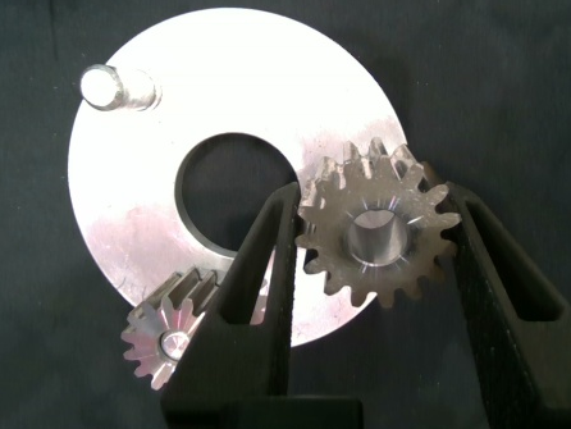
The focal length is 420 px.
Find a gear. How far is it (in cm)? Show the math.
Pixel: (398, 229)
Edges: (304, 193), (443, 253)
Size in pixels = √((443 − 304)² + (253 − 193)²) = 151 px
Real size ≈ 3.7 cm
Depth = focal length × real size ÷ size in pixels = 420 × 3.7 ÷ 151 = 10.3 cm
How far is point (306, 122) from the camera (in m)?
0.159
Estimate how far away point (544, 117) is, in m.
0.156
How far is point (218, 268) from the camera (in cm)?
17.6
